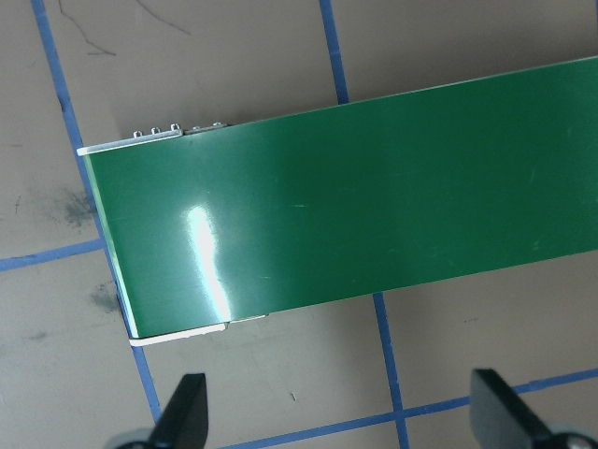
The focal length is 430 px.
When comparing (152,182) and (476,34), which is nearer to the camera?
(152,182)

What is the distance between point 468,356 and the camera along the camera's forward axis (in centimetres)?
43.4

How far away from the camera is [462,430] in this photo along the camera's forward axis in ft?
1.469

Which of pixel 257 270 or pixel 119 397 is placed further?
pixel 119 397

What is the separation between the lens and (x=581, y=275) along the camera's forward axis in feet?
1.388

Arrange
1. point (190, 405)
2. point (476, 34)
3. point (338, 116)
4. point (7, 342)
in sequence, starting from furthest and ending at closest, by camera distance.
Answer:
point (7, 342) > point (476, 34) > point (338, 116) > point (190, 405)

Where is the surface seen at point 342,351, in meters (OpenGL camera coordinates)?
(0.038, -0.128, -0.428)

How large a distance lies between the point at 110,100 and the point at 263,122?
0.155 meters

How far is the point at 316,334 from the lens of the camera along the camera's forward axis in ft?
1.391

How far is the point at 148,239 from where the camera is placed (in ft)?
1.093

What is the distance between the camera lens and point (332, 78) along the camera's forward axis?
1.258ft

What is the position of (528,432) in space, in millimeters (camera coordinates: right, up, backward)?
(57, -53, -109)

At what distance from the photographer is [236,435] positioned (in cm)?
44.0

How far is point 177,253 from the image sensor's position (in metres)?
0.336

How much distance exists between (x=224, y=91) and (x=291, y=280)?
177 mm

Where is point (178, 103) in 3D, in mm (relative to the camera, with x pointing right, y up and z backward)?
(-111, 105, -383)

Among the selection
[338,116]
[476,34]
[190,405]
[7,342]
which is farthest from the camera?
[7,342]

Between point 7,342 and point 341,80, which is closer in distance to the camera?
point 341,80

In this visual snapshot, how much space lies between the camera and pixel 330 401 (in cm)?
43.7

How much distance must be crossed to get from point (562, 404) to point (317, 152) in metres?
0.375

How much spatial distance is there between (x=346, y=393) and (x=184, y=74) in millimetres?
341

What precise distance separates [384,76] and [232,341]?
0.942 ft

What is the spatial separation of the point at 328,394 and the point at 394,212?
0.692 ft
